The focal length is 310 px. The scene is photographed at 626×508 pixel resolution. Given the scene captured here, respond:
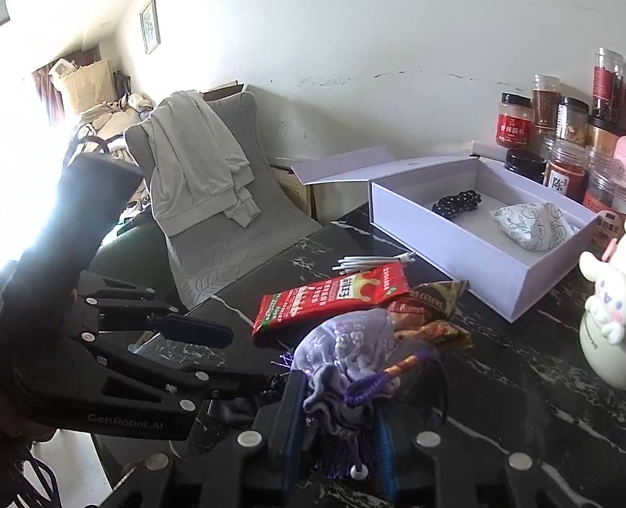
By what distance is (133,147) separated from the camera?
2.458ft

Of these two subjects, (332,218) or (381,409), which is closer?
(381,409)

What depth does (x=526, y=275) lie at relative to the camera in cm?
20.8

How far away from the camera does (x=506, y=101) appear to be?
0.456 m

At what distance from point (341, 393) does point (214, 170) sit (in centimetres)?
90.9

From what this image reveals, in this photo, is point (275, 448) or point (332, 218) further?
point (332, 218)

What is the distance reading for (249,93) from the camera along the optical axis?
3.094ft

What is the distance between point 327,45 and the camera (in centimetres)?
74.9

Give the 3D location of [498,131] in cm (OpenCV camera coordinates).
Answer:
(35.2, -25.6, 49.4)

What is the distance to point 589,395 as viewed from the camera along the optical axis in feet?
0.505

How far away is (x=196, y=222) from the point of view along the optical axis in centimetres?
88.0

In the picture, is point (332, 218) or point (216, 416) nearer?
point (216, 416)

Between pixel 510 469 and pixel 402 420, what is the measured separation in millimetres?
38

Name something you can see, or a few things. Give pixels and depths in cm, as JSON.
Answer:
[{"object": "lilac embroidered drawstring pouch", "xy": [348, 352], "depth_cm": 11.5}]

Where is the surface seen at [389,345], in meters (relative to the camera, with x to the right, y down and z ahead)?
(0.032, 0.039, 0.124)

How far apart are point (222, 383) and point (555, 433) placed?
0.230m

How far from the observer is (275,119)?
1.055 m

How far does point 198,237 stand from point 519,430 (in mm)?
892
